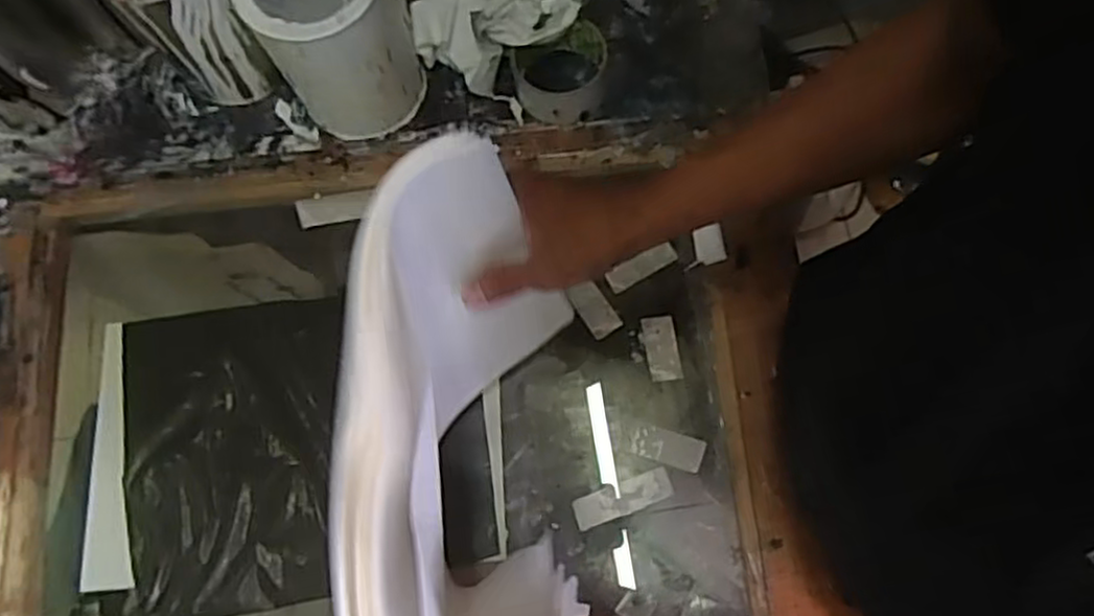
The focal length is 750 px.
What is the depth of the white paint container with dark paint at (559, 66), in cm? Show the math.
Opposite edges: (580, 19), (580, 123)
True span ≈ 9.2 cm
Span in the image = 123 - 19 = 104 px
Distance from the camera = focal length · true span / span in the image = 750 · 9.2 / 104 = 66.3 cm
